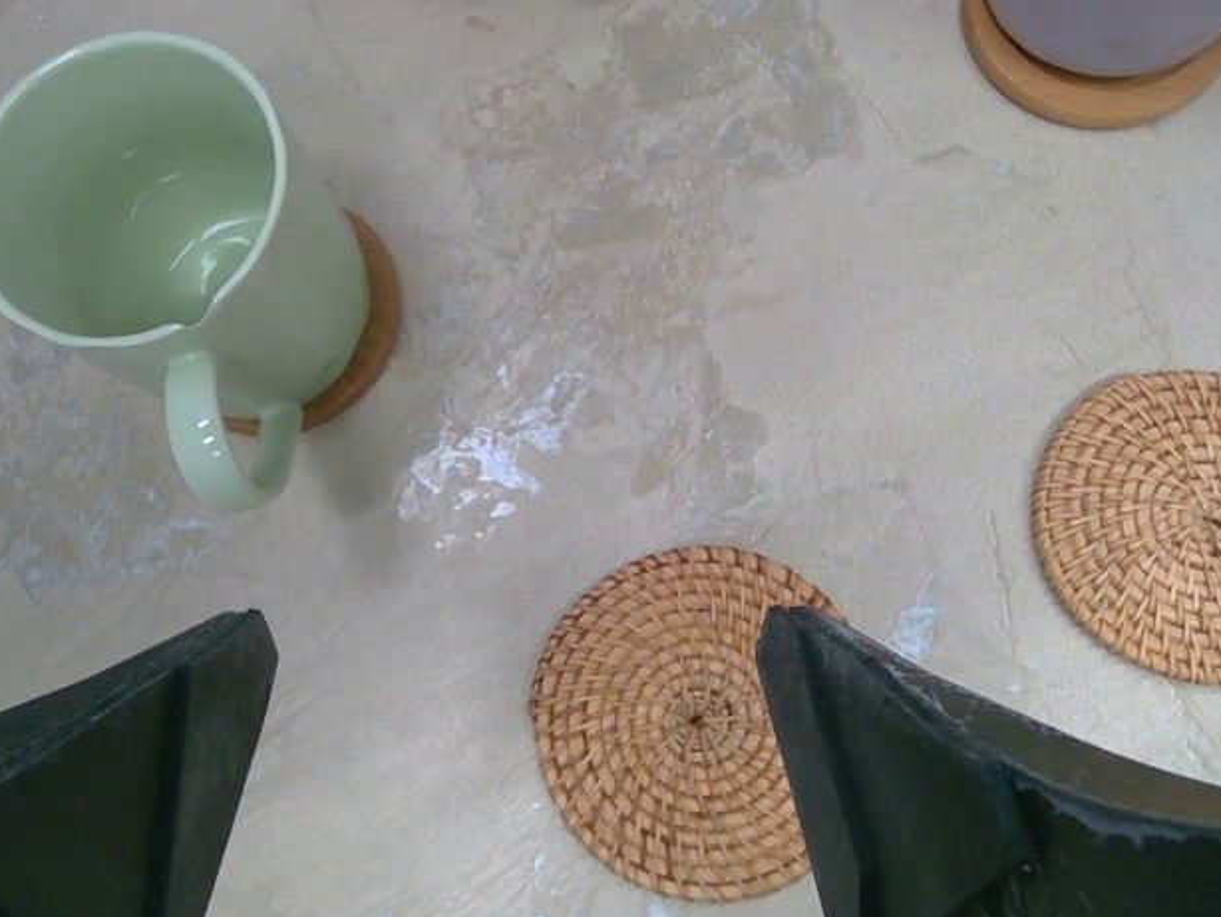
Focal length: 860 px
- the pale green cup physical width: 0.075m
